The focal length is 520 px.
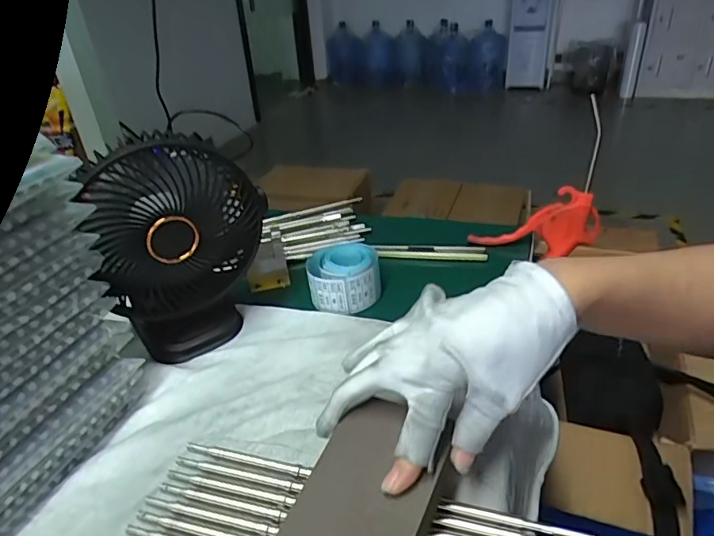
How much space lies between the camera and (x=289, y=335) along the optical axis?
45.8cm

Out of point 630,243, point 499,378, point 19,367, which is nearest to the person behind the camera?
point 499,378

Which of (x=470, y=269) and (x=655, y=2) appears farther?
(x=655, y=2)

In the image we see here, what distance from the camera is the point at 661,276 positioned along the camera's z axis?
0.302 metres

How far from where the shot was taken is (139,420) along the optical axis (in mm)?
402

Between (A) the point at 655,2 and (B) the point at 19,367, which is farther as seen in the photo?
(A) the point at 655,2

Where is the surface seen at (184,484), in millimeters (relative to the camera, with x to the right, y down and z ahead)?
(-114, 143, 344)

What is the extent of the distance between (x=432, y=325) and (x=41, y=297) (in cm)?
24.0

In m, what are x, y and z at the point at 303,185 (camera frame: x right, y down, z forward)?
(-0.148, -0.230, 1.449)

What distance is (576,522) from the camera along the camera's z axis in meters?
0.514

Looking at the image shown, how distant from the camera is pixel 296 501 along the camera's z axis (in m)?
0.321

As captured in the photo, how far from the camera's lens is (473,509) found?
30.4 cm

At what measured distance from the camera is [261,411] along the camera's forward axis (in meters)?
0.392

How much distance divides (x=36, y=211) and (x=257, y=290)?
24.8 centimetres

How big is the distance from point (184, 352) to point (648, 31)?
2240 millimetres

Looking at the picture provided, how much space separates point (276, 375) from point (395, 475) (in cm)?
17.2

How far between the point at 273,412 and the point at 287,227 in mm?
288

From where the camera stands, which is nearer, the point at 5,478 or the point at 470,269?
the point at 5,478

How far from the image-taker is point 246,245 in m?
0.446

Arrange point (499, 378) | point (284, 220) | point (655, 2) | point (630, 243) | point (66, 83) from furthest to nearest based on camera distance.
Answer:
1. point (630, 243)
2. point (655, 2)
3. point (284, 220)
4. point (66, 83)
5. point (499, 378)

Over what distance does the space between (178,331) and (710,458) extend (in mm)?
551

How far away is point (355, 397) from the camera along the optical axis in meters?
0.315

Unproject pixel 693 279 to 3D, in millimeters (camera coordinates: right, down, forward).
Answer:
(200, 7, 309)
